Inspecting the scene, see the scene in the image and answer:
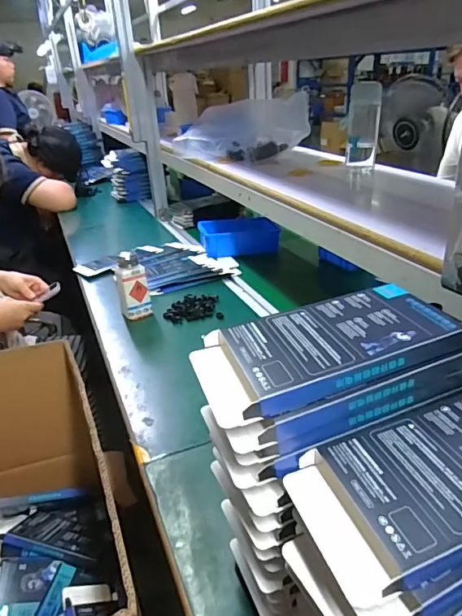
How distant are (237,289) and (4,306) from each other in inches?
19.89

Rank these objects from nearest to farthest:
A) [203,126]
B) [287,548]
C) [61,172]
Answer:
1. [287,548]
2. [203,126]
3. [61,172]

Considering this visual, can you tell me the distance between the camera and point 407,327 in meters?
0.35

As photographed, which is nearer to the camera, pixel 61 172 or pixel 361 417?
pixel 361 417

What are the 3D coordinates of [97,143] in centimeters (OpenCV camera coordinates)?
(-65.4, -80.5, 223.8)

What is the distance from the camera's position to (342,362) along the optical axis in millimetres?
323

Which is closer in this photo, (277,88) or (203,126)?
(203,126)

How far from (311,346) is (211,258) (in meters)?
0.82

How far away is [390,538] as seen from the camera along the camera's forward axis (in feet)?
0.86

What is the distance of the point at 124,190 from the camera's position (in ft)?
5.53

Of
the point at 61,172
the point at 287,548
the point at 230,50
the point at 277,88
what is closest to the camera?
the point at 287,548

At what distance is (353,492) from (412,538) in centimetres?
4.2

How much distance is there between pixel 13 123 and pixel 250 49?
1.48 m

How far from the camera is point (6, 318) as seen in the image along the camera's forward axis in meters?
1.00

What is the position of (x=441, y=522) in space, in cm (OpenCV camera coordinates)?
(12.3, 12.5, 26.7)

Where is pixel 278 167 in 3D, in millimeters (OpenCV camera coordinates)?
(110, -327, 1062)

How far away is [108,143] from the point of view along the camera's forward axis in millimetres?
2328

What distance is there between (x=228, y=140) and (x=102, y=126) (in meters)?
1.46

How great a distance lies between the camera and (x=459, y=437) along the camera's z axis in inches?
12.56

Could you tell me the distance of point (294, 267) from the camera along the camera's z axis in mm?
1165

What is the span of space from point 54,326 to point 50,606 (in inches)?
59.51

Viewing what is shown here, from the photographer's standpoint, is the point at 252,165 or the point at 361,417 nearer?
the point at 361,417

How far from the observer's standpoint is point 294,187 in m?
0.98
